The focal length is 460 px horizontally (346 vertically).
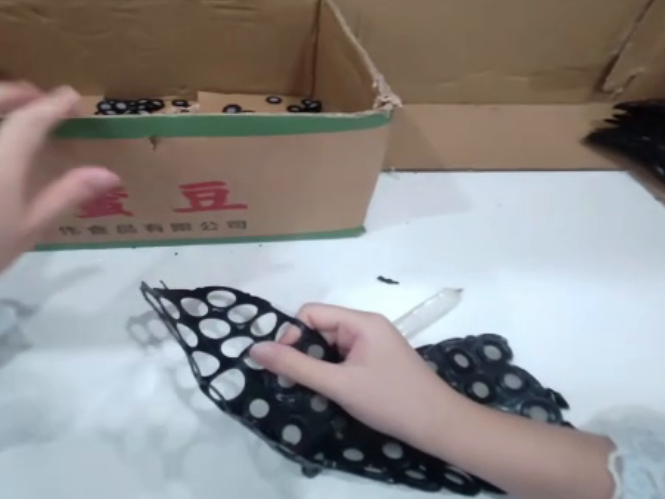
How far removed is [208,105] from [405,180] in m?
0.262

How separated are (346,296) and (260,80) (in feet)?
1.279

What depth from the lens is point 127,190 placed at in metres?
0.303

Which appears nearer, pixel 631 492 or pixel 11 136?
pixel 11 136

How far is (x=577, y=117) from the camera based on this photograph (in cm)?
57.9

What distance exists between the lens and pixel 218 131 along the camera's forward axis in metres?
0.255

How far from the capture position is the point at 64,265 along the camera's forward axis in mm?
362

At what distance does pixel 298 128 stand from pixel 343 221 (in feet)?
0.481

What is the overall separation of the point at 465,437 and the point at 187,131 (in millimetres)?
248

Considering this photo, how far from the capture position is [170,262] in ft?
1.221

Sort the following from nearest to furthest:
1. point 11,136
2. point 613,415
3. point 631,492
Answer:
1. point 11,136
2. point 631,492
3. point 613,415

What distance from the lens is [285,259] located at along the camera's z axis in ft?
1.240

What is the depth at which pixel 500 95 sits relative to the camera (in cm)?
57.9

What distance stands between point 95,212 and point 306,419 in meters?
0.224

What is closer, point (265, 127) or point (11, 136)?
point (11, 136)

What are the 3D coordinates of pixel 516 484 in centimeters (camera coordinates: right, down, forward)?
(8.3, 13.9, 24.8)

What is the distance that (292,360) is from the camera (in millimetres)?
254

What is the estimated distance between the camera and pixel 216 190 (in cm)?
30.7

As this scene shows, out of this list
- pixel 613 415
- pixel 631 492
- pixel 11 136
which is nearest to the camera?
pixel 11 136

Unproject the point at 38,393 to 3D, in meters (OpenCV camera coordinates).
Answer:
(-0.177, 0.112, 0.290)

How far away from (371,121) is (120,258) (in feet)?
0.816

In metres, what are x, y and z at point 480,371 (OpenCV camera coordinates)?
(0.091, 0.097, 0.318)
